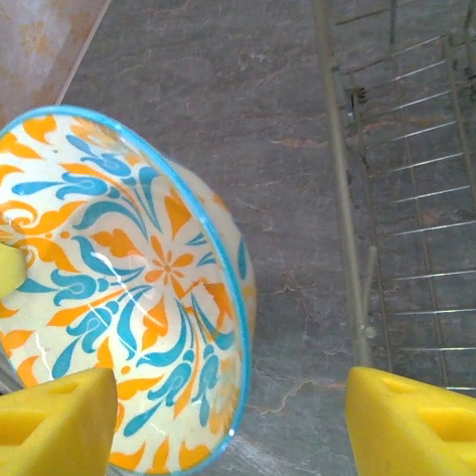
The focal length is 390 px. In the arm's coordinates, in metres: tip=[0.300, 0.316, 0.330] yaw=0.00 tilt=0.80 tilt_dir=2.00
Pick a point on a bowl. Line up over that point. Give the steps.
Bowl: at (115, 292)
Where the gripper would land: (241, 383)
Error right in the picture ≈ -0.076 m
Error up in the picture ≈ 0.032 m
Picture right, in the arm's axes = (cos(yaw), sin(yaw)) = (cos(0.00), sin(0.00)) = (1.000, 0.000)
Picture up, in the arm's axes = (-sin(yaw), cos(yaw)) = (0.000, 1.000)
Move = error right · picture right + error up · picture up = -0.076 · (1.000, 0.000) + 0.032 · (0.000, 1.000) = (-0.076, 0.032) m
Target = tip + move = (0.300, 0.316) + (-0.076, 0.032) = (0.224, 0.348) m
Distance to move = √((-0.076)² + 0.032²) = 0.082 m
Lined up before the move (within 0.02 m)? 0.082 ≥ 0.02, so no
